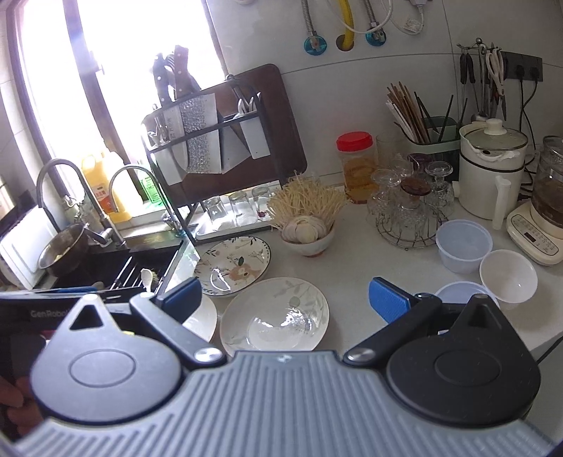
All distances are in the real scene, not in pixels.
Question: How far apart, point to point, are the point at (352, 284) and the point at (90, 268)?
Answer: 107.6 centimetres.

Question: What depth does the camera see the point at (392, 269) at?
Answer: 46.4 centimetres.

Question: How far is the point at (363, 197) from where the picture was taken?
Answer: 66.0 centimetres.

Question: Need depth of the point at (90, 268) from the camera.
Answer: 89.4 centimetres.

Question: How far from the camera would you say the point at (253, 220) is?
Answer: 70.0 centimetres.

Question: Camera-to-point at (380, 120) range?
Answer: 64.3 centimetres.

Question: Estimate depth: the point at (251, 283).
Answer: 48.3 centimetres.

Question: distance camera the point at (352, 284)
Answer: 46.2 centimetres.

